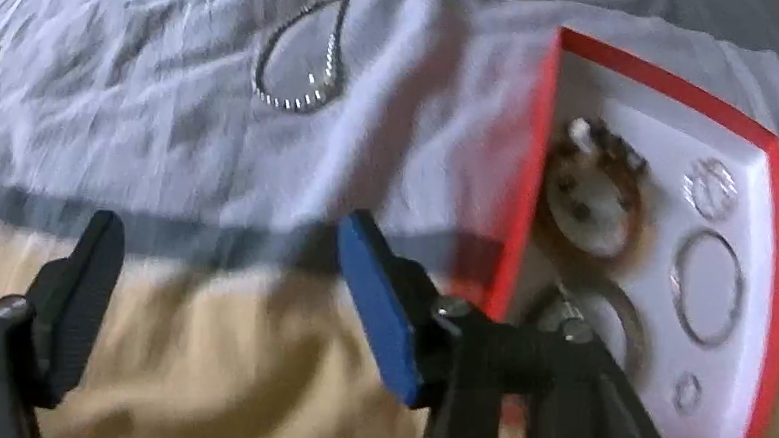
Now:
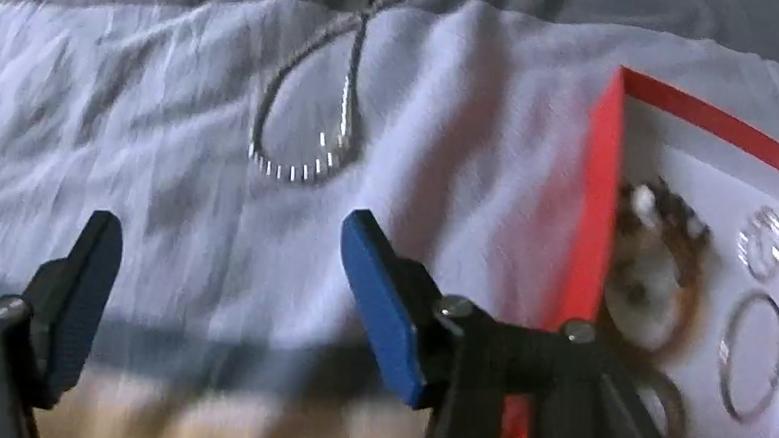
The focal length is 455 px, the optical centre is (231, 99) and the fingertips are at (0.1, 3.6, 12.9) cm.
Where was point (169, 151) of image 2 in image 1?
[187, 87]
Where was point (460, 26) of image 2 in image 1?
out of view
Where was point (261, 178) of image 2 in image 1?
[263, 106]
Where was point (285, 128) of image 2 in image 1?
[281, 71]
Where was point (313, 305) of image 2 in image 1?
[305, 197]
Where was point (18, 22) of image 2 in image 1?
out of view
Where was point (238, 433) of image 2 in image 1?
[245, 296]
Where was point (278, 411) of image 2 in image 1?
[278, 278]
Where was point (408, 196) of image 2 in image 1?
[381, 122]
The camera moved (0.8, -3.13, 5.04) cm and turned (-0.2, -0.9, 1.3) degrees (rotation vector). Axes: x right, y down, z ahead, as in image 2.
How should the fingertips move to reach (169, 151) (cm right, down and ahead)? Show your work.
In image 1: (187, 87)
Lens distortion: small
Corrected for the turn = (187, 87) rotated by (0.2, 0.9, -1.3) degrees = (194, 86)
Disparity in y = 86 - 151 = -65 px
Pixels from centre = 86 - 99 = -13 px
Depth = (focal length · move down - pixels from centre · move ahead) / disparity = (455 · (-3.13) - (-13) · 5.04) / (-65) = (-1424.15 - (-65.52)) / (-65) = -1358.63 / (-65) = 20.9 cm
Right of the camera = (x - centre x) · depth / focal length = (169 - 231) · 20.9 / 455 = -2.8 cm
Down from the camera = (y - centre y) · depth / focal length = (151 - 99) · 20.9 / 455 = 2.4 cm
From the fingertips = (right, down, depth) - fingertips = (-2.8, 2.4, 20.9) - (0.1, 3.6, 12.9) = (-2.9, -1.2, 8.0) cm
Between the fingers? no
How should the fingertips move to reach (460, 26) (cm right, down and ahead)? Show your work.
In image 1: out of view, so can't triangulate
Depth ≈ 22.4 cm
Right of the camera ≈ 12.5 cm
Down from the camera ≈ -4.0 cm
From the fingertips = (right, down, depth) - fingertips = (12.5, -4.0, 22.4) - (0.1, 3.6, 12.9) = (12.4, -7.6, 9.5) cm
Between the fingers? no
